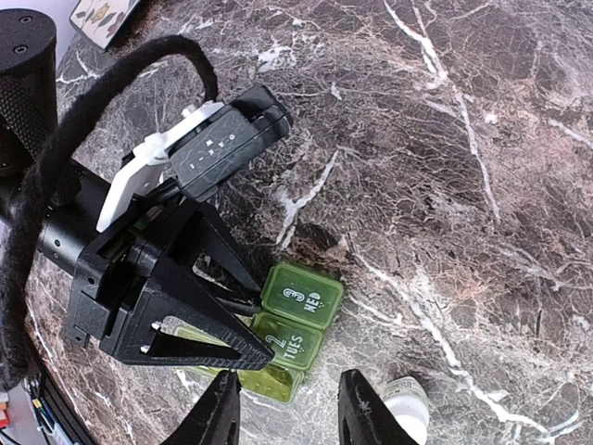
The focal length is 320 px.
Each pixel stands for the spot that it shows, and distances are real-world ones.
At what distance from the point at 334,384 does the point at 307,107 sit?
0.598ft

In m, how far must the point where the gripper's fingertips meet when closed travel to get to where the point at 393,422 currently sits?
0.04

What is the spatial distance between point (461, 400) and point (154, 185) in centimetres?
21.5

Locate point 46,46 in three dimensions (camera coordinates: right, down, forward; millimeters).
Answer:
(-94, -69, 86)

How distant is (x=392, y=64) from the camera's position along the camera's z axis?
0.18m

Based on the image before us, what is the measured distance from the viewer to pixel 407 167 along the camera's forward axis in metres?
0.18

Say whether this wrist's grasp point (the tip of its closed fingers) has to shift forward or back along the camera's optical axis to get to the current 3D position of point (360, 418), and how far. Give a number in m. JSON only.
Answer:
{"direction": "back", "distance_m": 0.025}

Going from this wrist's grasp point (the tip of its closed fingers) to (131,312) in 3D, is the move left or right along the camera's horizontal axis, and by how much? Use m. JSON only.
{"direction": "left", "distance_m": 0.068}

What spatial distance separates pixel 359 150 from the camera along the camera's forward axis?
7.41 inches

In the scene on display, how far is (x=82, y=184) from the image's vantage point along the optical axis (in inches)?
5.76

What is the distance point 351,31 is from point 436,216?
140 mm

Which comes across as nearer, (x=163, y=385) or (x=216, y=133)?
(x=216, y=133)

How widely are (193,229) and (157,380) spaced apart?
0.16 metres

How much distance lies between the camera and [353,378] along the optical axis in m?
0.08

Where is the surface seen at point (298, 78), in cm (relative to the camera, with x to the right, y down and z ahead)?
(0.8, -10.2, 20.8)

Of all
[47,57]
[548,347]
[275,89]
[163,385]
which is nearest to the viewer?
[47,57]

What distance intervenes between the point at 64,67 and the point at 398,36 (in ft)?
1.53

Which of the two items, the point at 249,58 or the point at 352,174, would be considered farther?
the point at 249,58

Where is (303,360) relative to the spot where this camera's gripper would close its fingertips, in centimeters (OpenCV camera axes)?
(0.8, 2.5, 7.4)

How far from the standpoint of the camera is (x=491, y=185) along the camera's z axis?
15.7 cm

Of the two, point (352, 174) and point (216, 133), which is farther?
point (352, 174)

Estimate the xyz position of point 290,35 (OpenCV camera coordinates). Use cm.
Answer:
(0.2, -14.2, 21.3)

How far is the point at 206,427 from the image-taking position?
0.202 ft

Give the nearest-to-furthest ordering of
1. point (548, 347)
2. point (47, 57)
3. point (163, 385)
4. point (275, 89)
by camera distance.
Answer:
point (47, 57), point (548, 347), point (275, 89), point (163, 385)

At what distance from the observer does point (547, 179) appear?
14.2cm

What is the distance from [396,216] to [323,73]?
0.354 ft

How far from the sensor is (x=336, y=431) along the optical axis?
0.18m
